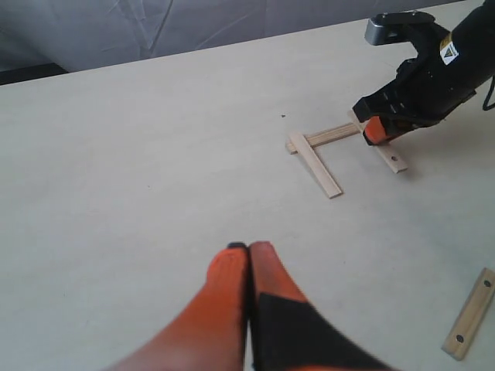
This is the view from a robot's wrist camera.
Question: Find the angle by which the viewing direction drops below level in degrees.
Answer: 54

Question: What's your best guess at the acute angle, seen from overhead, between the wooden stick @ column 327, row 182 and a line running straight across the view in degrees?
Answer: 65

